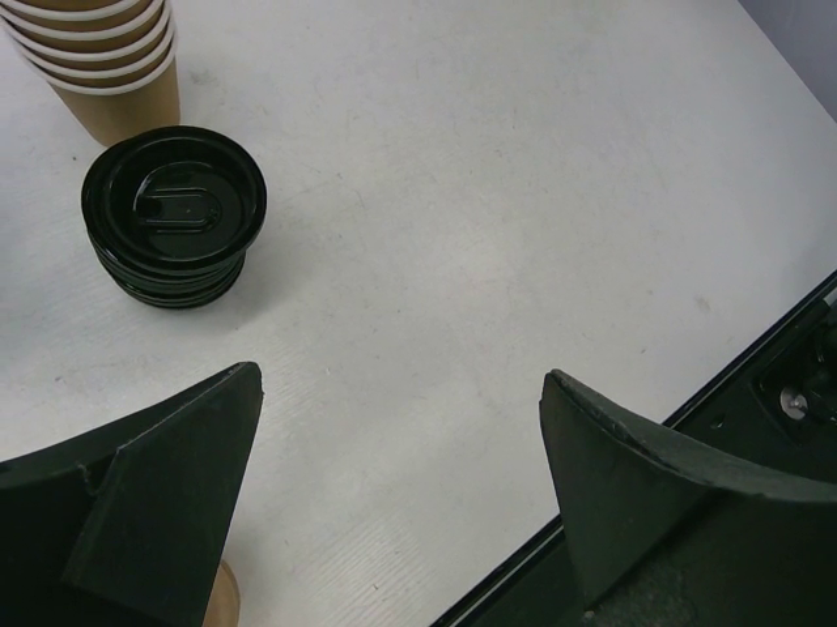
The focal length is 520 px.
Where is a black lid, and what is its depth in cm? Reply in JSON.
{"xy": [175, 196], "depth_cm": 29.5}
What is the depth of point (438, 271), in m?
0.414
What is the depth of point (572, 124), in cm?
49.3
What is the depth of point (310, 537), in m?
0.337
